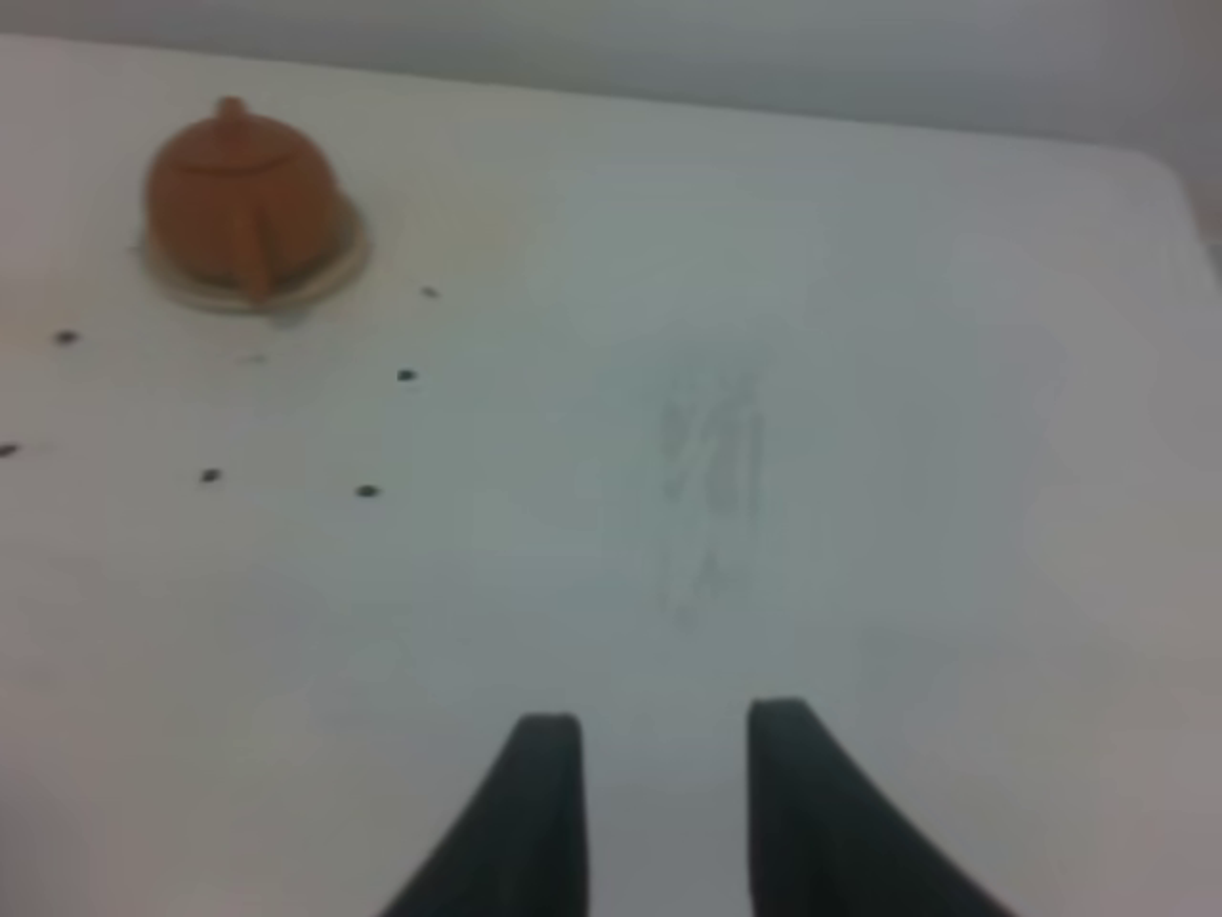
Query: Hooking the brown teapot and towing it rightward across the picture would take it which way, toward the centre or away from the centre?
(A) toward the centre
(B) away from the centre
Result: A
Query: If the brown teapot were pushed to the right in the image, would it end up nearer the photo's centre?
(A) no
(B) yes
Result: B
